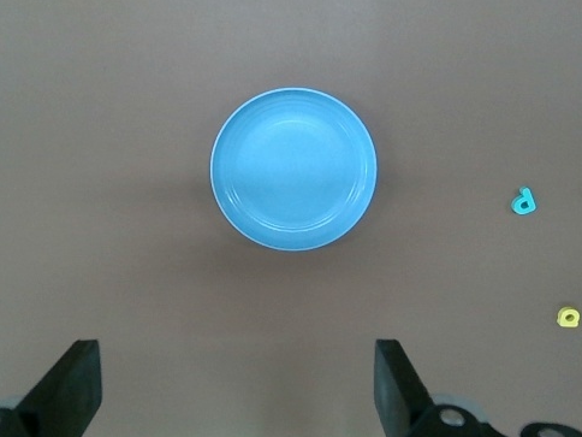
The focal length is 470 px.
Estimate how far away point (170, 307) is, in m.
0.614
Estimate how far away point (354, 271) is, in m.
0.600
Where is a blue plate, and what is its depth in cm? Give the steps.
Pixel: (292, 155)
Edge pixels: (211, 169), (375, 169)
Apparent span = 375 - 211 = 164 px
Physical span ≈ 19.5 cm
Depth = focal length × physical span / apparent span = 470 × 19.5 / 164 = 55.9 cm
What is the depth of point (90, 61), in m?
0.553
